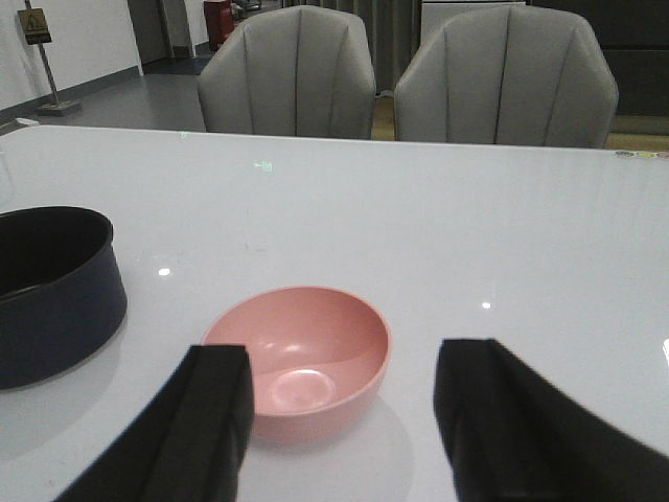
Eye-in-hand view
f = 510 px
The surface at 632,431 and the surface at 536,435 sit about 33.4 cm from each other.
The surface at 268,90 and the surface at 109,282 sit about 101.2 cm from each other.
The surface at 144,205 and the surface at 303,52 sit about 78.2 cm from each other.
